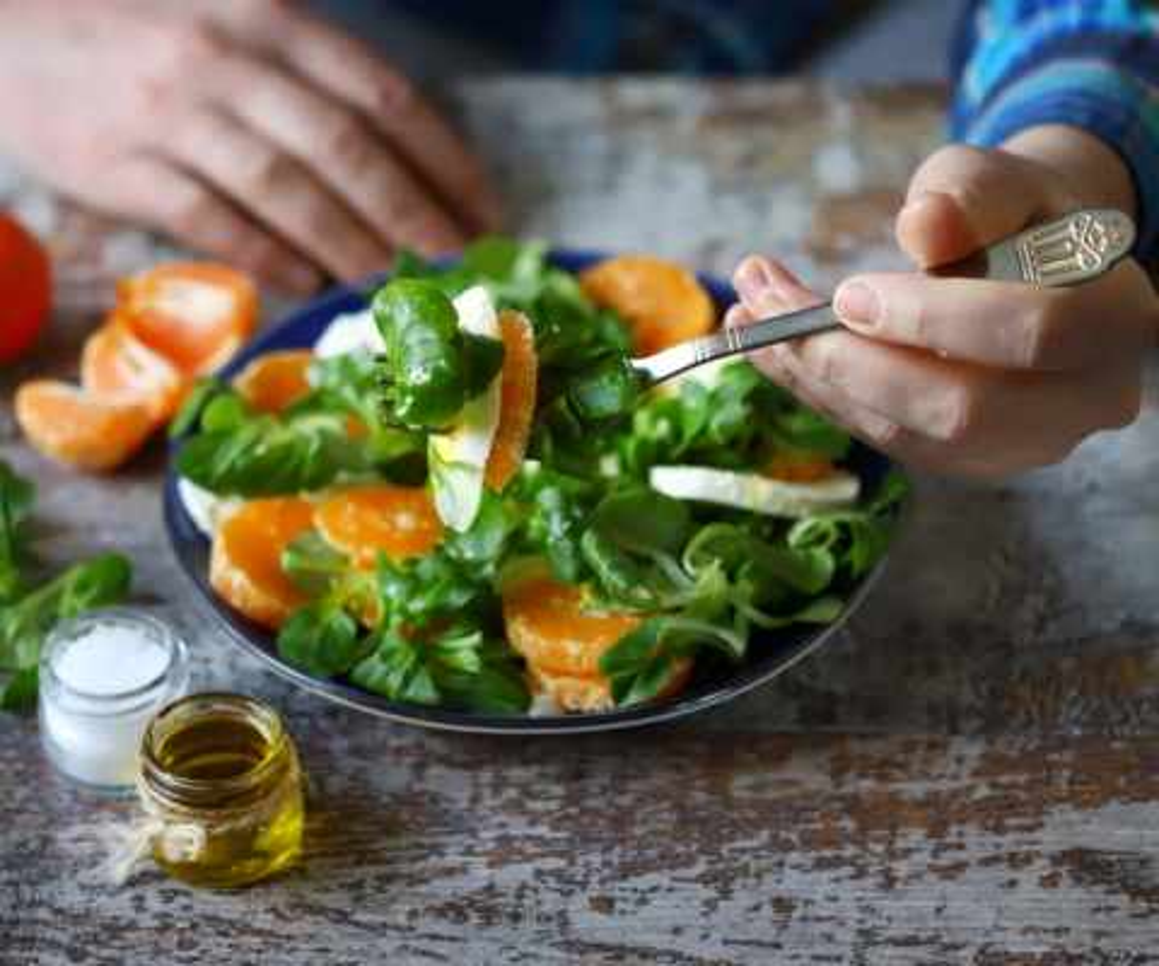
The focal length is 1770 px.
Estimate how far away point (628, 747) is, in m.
0.502
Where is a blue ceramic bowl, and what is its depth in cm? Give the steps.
Position in the image: (346, 694)
Opposite edges: (165, 491), (817, 643)
Size in the image = sqrt((817 - 165)**2 + (643 - 491)**2) = 669 px
Actual size ~ 18.8 cm
Depth = focal length * actual size / size in the image = 1770 * 18.8 / 669 = 49.7 cm
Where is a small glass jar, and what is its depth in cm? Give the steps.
Position in the image: (223, 788)
Opposite edges: (201, 694), (245, 882)
Size in the image = sqrt((245 - 201)**2 + (882 - 694)**2) = 193 px
Actual size ~ 5.0 cm
Depth = focal length * actual size / size in the image = 1770 * 5.0 / 193 = 45.9 cm
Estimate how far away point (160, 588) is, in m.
0.550
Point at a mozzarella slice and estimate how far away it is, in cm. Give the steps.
Position in the image: (756, 491)
Opposite edges: (650, 481), (855, 498)
Size in the image = sqrt((855 - 650)**2 + (498 - 481)**2) = 206 px
Actual size ~ 6.0 cm
Depth = focal length * actual size / size in the image = 1770 * 6.0 / 206 = 51.6 cm
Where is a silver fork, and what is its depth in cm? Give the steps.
Position in the image: (998, 259)
Opposite edges: (389, 426), (1128, 230)
Size in the image = sqrt((1128 - 389)**2 + (426 - 230)**2) = 765 px
Actual size ~ 18.7 cm
Depth = focal length * actual size / size in the image = 1770 * 18.7 / 765 = 43.3 cm
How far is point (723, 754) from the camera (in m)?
0.499
